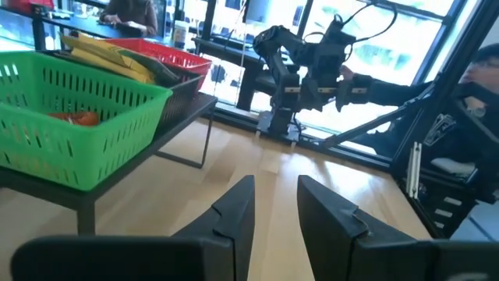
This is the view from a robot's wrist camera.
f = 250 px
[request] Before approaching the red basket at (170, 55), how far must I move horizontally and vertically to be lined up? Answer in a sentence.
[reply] Getting the TCP in line with the red basket at (170, 55) takes 0.157 m left and 0.048 m up.
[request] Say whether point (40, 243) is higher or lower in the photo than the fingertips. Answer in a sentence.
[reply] Point (40, 243) is lower in the photo.
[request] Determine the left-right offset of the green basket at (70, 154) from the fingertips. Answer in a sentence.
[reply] With respect to the gripper tips, the lateral displacement of the green basket at (70, 154) is 0.124 m left.
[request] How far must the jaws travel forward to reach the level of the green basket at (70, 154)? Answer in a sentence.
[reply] Counting only the direction the gripper points, the green basket at (70, 154) is ahead of the jaw tips by 0.048 m.
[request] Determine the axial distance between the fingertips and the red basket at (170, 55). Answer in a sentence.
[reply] To be level with the red basket at (170, 55), the gripper must still advance 0.377 m.
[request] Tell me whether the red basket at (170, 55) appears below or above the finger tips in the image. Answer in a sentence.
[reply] The red basket at (170, 55) appears above the finger tips in the image.
